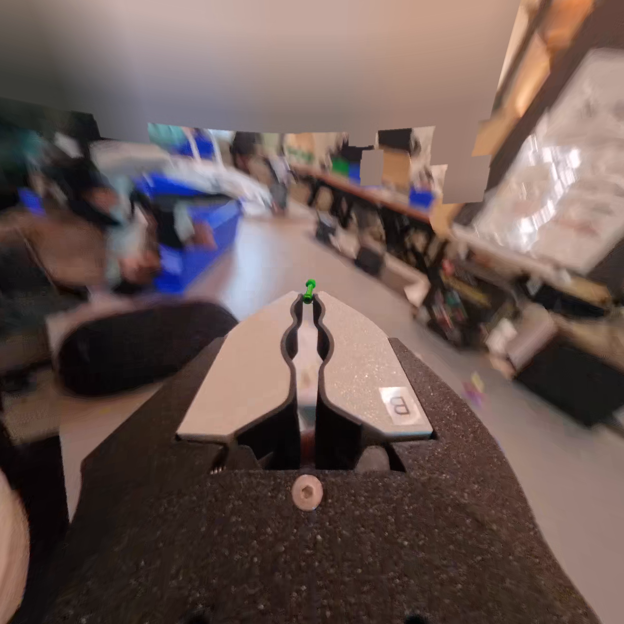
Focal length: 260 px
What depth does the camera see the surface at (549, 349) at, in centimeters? 37.4 cm
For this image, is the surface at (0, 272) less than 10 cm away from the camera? no
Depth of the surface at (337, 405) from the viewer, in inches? 2.8 in
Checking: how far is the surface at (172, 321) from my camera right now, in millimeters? 323 mm
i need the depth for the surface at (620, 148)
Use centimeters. 37.9 cm
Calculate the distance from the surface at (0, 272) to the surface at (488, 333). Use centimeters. 58.6 cm
